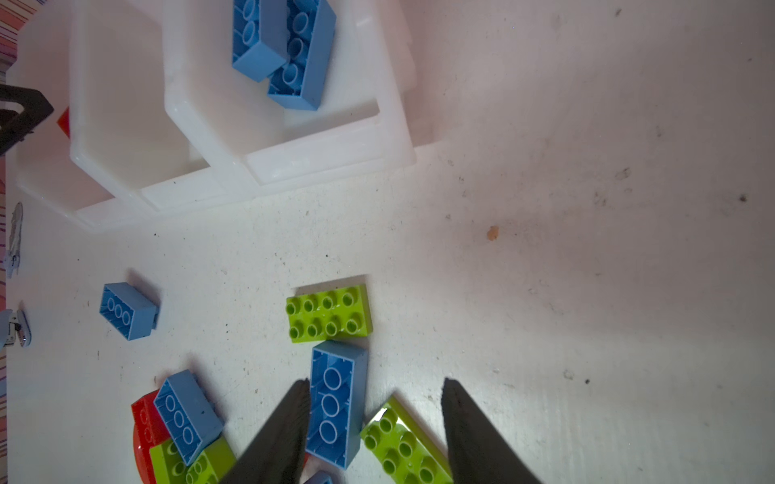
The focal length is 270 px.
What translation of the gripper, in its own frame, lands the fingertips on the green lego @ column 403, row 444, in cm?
2.0 centimetres right, 9.1 centimetres down and 3.4 centimetres forward in the hand's frame.
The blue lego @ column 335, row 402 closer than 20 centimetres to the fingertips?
yes
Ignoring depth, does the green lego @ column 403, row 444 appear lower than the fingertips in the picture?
Yes.
